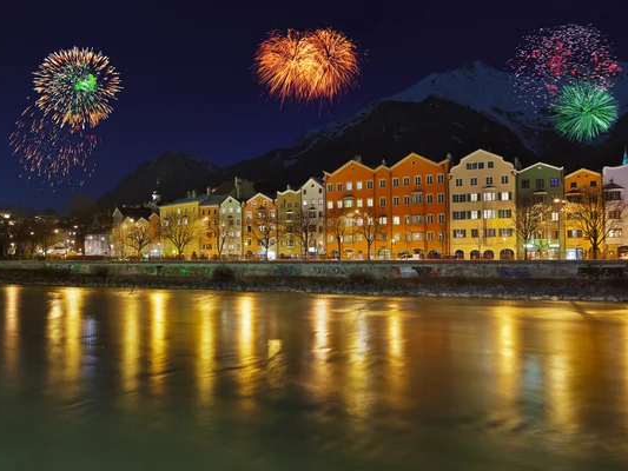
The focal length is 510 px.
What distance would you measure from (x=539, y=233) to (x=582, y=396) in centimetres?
5703

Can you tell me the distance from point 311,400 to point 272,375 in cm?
336

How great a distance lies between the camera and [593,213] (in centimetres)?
6009

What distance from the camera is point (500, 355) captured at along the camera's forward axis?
21288 millimetres

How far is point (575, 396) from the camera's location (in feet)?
49.8

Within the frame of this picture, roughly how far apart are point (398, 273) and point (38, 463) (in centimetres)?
4619

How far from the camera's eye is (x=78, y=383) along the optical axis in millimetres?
17217

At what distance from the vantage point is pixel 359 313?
35.3 metres

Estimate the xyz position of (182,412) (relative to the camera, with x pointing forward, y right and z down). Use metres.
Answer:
(13.88, -3.59, 4.83)

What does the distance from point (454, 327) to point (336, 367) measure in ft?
39.2

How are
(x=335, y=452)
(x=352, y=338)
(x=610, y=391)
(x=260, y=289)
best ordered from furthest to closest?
(x=260, y=289), (x=352, y=338), (x=610, y=391), (x=335, y=452)

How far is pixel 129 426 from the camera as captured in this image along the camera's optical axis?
1290cm

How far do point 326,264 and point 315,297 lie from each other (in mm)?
11081

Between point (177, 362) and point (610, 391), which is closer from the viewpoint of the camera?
point (610, 391)

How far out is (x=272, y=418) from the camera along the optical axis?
13.3 m

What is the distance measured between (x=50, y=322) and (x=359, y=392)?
25.5 m

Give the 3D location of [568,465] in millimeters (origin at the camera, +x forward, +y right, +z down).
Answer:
(10343, 5220, 4724)

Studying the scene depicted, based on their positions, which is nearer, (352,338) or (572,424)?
(572,424)

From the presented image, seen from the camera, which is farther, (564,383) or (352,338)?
(352,338)

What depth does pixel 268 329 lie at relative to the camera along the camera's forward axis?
2870 cm

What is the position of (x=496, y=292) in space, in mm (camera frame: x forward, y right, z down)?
(45068, 16288, 5098)

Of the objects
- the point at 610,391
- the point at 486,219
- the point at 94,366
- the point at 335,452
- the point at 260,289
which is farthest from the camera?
the point at 486,219

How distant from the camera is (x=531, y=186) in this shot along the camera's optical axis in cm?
6899
